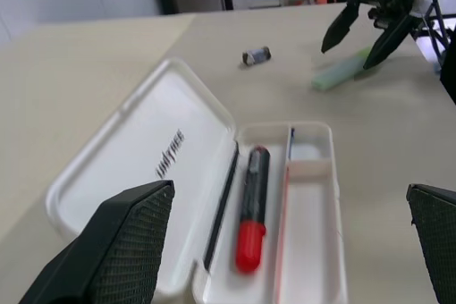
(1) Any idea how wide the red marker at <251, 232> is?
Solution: 16 mm
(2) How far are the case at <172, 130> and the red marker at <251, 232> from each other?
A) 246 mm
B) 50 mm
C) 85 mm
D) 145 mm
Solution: C)
